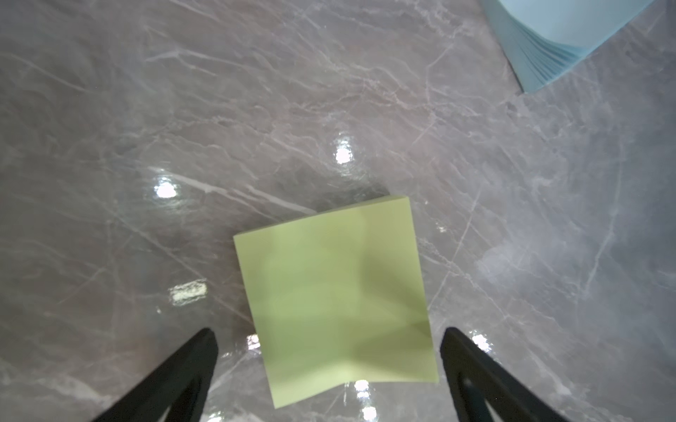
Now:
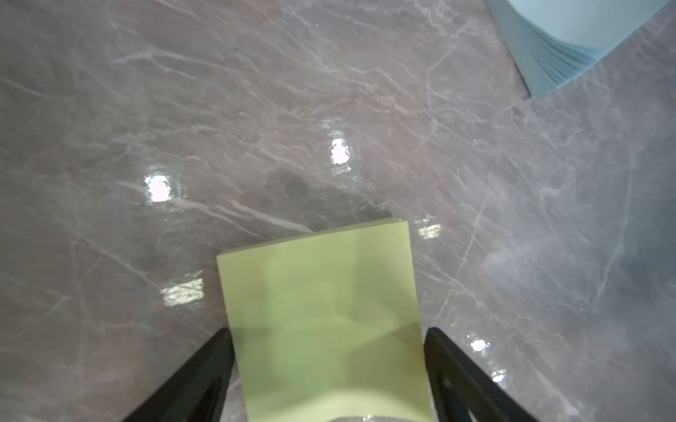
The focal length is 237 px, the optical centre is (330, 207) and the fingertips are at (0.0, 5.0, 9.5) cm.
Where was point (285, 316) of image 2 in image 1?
[297, 290]
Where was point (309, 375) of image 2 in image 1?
[320, 345]
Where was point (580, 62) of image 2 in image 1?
[566, 60]
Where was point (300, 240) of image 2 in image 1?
[309, 218]
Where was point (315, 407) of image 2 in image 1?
[327, 373]
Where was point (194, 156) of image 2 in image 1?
[214, 145]
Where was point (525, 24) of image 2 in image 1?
[517, 24]
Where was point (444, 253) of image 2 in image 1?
[441, 237]
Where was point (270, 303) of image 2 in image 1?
[283, 278]
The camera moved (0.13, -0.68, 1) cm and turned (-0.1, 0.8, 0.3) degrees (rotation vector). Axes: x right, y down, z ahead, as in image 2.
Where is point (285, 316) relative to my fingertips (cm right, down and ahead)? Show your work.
Same point in image 1: (297, 290)
Lens distortion: small
Corrected for the turn = (297, 290) rotated by (0.1, -0.8, -0.3) degrees = (294, 290)
Disparity in y = 290 - 316 = -26 px
Pixels from centre = 290 - 207 = 83 px
Depth = (focal length · move down - pixels from centre · move ahead) / disparity = (237 · (-0.68) - 83 · 1) / (-26) = (-161.16 - 83) / (-26) = -244.16 / (-26) = 9.4 cm
Right of the camera ≈ -1.8 cm
Down from the camera ≈ 4.1 cm
Offset = (right, down, depth) - fingertips = (-1.8, 4.1, 9.4) - (0.0, 5.0, 9.5) = (-1.8, -0.9, -0.1) cm
Between the fingers? yes
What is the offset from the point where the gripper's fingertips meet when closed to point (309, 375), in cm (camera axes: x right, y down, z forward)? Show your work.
Same point in image 1: (320, 345)
Lens distortion: small
Corrected for the turn = (320, 345) rotated by (0.1, -0.8, -0.3) degrees = (317, 345)
Disparity in y = 345 - 375 = -30 px
Pixels from centre = 345 - 207 = 138 px
Depth = (focal length · move down - pixels from centre · move ahead) / disparity = (237 · (-0.68) - 138 · 1) / (-30) = (-161.16 - 138) / (-30) = -299.16 / (-30) = 10.0 cm
Right of the camera ≈ -0.9 cm
Down from the camera ≈ 6.7 cm
Offset = (right, down, depth) - fingertips = (-0.9, 6.7, 10.0) - (0.0, 5.0, 9.5) = (-0.9, 1.7, 0.5) cm
Between the fingers? maybe
